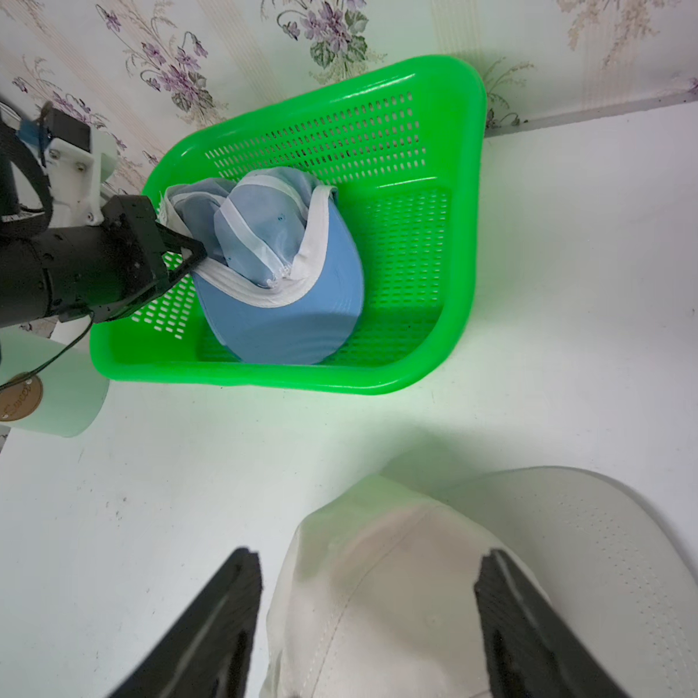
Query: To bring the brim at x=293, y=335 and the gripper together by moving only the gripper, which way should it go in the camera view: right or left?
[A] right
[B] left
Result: B
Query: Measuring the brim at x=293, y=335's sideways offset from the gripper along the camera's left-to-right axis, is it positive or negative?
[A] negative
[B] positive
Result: A
